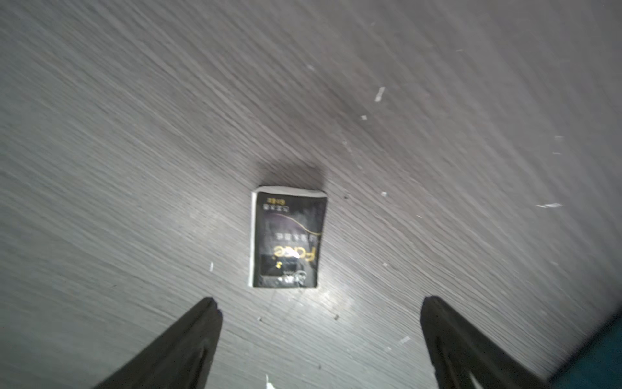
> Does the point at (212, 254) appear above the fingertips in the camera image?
yes
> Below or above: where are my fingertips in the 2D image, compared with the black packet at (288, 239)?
below
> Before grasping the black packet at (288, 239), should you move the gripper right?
no
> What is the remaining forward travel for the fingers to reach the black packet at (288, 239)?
about 4.7 centimetres
